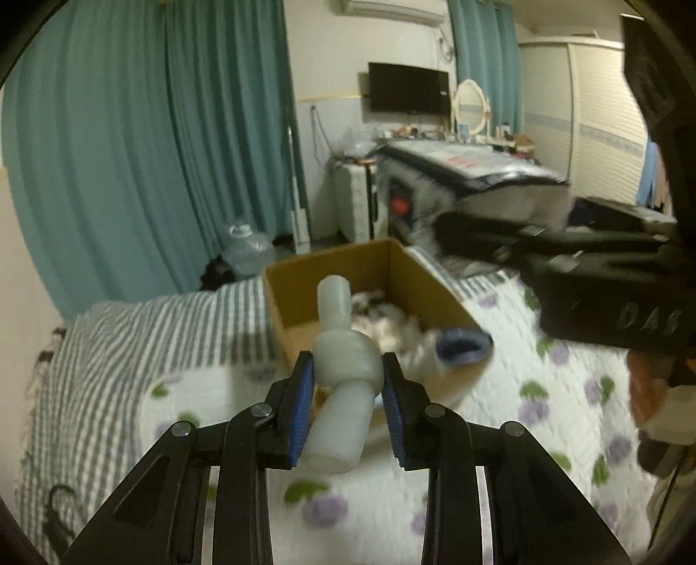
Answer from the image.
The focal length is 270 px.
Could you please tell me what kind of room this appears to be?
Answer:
It appears to be a bedroom or similar living space, with a bed, long curtains and a wardrobe.
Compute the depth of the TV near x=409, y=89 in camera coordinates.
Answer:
158.9 cm.
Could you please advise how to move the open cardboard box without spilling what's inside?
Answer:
Please keep it upright and support it from the base or opposite sides, as its top is open.
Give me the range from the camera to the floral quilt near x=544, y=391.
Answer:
26.4 cm.
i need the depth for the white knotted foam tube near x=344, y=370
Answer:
10.1 cm.
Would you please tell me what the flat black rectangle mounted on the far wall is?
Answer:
It is a flat-screen television or monitor.
